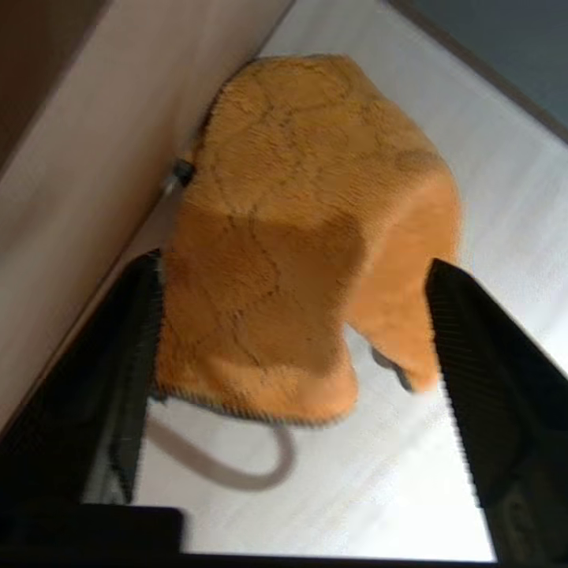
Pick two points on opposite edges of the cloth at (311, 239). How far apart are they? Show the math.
Real size ≈ 14.1 cm
Endpoints: (282, 422), (341, 55)
Apparent size = √((341 − 282)² + (422 − 55)²) = 372 px
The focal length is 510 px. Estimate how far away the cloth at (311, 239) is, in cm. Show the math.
Distance from the camera = focal length × real size ÷ apparent size = 510 × 14.1 ÷ 372 = 19.3 cm
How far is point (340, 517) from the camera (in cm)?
25.8
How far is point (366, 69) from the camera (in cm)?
22.3
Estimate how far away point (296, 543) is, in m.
0.26
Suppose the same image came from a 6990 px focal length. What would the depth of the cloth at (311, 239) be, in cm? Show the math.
Distance from the camera = focal length × real size ÷ apparent size = 6990 × 14.1 ÷ 372 = 264.9 cm
